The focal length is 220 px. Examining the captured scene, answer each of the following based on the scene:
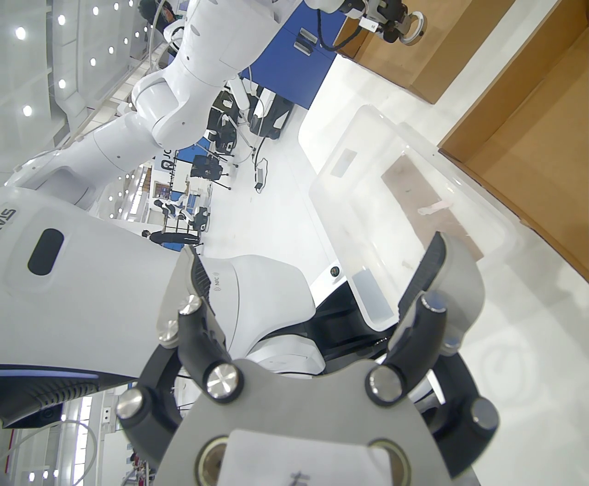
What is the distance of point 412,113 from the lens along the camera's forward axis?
1.272 feet

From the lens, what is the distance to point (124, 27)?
14.550 feet

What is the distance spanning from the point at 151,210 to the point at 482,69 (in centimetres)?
510.8

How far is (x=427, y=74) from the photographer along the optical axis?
12.41 inches

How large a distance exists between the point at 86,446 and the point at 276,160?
450.4cm

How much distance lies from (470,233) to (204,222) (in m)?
4.24

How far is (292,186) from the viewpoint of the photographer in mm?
2065

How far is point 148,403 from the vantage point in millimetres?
60

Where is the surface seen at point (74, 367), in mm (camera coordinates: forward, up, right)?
(226, -159, -269)

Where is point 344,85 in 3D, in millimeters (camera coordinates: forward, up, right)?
(553, 371, 107)

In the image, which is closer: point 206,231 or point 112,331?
point 112,331

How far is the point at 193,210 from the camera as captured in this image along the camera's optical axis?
4.15 metres

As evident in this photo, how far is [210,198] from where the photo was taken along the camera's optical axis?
4369mm

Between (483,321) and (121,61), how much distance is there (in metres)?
7.69

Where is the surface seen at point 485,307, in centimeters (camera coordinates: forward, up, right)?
(26.7, -9.4, 22.6)

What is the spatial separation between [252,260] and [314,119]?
0.45 m

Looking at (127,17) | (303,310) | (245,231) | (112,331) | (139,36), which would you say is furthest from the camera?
(139,36)

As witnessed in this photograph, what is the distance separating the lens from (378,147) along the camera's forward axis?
43.5 cm

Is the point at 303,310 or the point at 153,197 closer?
the point at 303,310

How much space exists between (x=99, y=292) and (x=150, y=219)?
190.49 inches

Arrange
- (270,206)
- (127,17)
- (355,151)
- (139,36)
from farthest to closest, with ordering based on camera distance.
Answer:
(139,36), (127,17), (270,206), (355,151)

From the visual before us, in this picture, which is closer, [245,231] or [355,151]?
[355,151]

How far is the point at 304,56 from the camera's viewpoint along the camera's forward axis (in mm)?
1230
